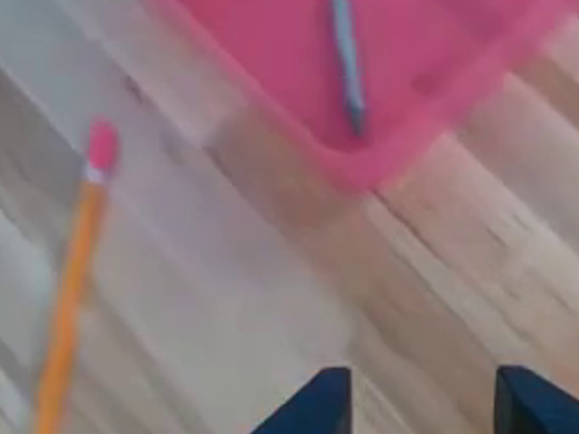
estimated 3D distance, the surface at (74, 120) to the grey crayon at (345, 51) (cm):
13.4
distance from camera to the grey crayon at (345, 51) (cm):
36.0
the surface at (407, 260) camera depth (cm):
32.9
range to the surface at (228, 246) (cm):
34.0
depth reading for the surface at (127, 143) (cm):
36.5
